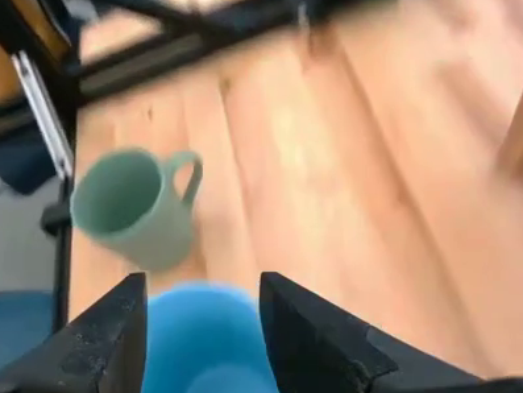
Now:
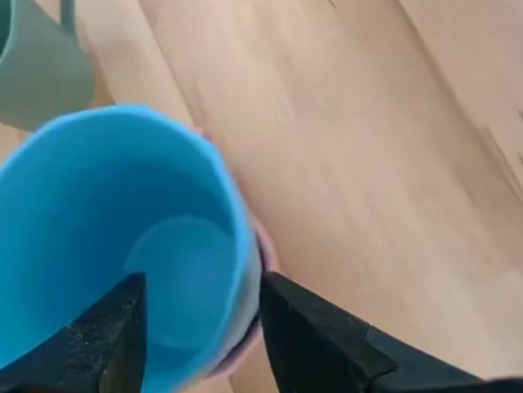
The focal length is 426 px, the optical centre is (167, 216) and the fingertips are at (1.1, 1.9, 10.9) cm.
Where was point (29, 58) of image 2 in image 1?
[160, 221]
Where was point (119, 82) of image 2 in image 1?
[211, 247]
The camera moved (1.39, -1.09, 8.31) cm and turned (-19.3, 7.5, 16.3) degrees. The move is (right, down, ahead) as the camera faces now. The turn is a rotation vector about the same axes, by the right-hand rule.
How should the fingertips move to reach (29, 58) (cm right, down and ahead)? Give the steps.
Same point in image 1: (160, 221)
Lens distortion: small
Corrected for the turn = (160, 221) rotated by (19.3, -7.5, -16.3) degrees = (83, 84)
Parallax in x = 83 - 29 = 54 px
Pixels from centre = 83 - 167 = -84 px
Depth = (focal length * move right - pixels from centre * move ahead) / parallax = (426 * 1.39 - (-84) * 8.31) / 54 = (592.14 - (-698.04)) / 54 = 1290.18 / 54 = 23.9 cm
Right of the camera = (x - centre x) * depth / focal length = (29 - 167) * 23.9 / 426 = -7.7 cm
Down from the camera = (y - centre y) * depth / focal length = (58 - 216) * 23.9 / 426 = -8.9 cm
Offset = (right, down, depth) - fingertips = (-7.7, -8.9, 23.9) - (1.1, 1.9, 10.9) = (-8.8, -10.8, 13.0) cm
Is that point where the fingertips would close? no
